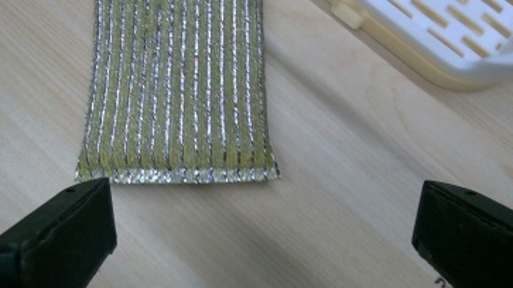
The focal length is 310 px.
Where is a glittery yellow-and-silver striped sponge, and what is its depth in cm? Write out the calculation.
Position in the image: (177, 116)
Edge pixels: (92, 91), (263, 91)
Span in pixels = 263 − 92 = 171 px
Physical span ≈ 9.0 cm
Distance from the camera = focal length × physical span / span in pixels = 310 × 9.0 / 171 = 16.3 cm
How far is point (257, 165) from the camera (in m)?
0.151
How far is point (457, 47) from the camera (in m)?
0.153
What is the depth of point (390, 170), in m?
0.156
